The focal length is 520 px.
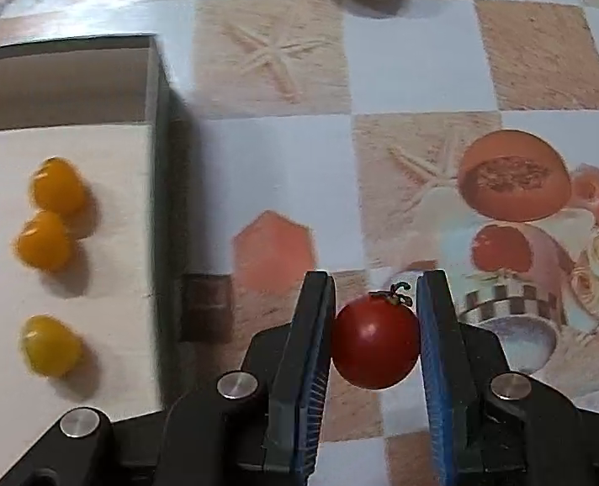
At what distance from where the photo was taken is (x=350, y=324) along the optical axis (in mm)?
120

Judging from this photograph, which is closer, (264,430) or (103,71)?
(264,430)

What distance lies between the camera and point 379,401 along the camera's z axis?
185mm

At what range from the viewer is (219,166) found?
20.2cm

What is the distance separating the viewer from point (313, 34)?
0.216 m

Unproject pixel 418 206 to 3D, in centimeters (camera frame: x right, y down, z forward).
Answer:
(4.7, -1.4, 20.1)

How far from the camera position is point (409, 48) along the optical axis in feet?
0.709

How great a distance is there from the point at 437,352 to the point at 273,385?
29 millimetres

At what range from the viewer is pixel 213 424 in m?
0.074

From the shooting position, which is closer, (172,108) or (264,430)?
(264,430)

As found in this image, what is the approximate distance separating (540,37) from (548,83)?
27 mm

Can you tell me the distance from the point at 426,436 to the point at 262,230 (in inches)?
3.91

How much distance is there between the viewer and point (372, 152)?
0.205 m

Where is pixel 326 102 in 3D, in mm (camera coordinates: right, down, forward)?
(11, -58, 210)

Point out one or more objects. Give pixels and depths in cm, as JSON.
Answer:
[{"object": "red cherry tomato", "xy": [376, 340], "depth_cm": 11.6}, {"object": "open box", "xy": [157, 118], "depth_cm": 17.4}]

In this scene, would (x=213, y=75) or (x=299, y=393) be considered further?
(x=213, y=75)

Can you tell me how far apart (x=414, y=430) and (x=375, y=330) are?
0.285 feet

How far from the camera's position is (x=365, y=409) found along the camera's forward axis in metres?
0.184
